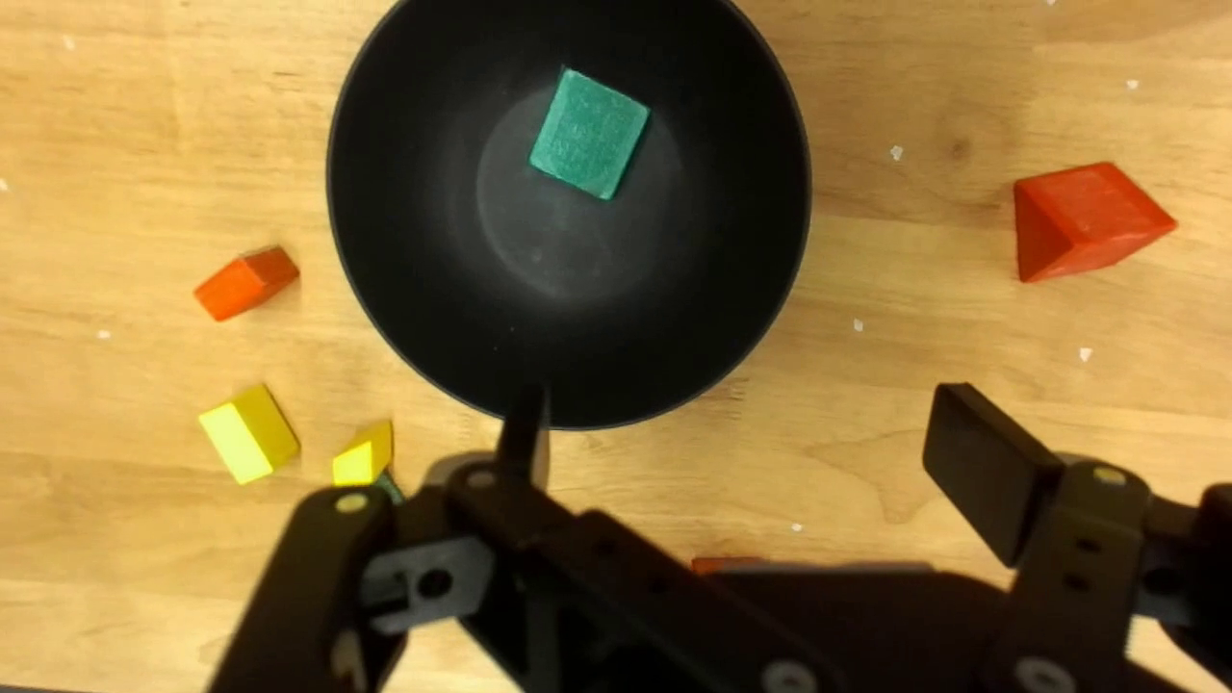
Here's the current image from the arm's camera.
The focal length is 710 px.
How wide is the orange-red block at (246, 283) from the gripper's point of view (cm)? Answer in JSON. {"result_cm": 2.1}
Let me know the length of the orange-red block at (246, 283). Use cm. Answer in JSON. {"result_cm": 4.1}
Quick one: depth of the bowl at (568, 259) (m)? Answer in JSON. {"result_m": 0.315}
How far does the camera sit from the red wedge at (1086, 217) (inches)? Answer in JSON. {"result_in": 11.0}
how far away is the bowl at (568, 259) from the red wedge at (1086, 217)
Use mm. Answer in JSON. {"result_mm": 210}
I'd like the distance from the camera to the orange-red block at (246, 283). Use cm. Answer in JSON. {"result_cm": 29.3}
